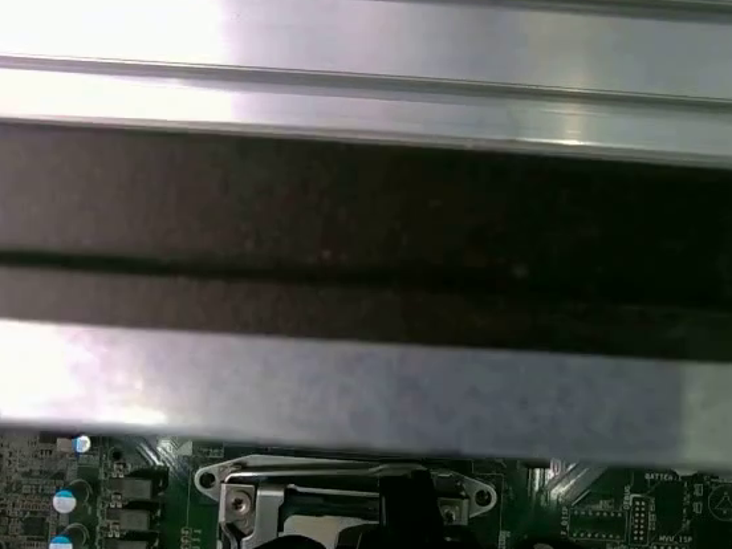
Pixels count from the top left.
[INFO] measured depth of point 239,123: 0.22 m
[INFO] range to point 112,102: 0.22 m
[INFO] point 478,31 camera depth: 0.21 m
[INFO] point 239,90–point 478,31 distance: 0.10 m
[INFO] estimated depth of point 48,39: 0.21 m
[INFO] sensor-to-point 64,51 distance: 0.21 m
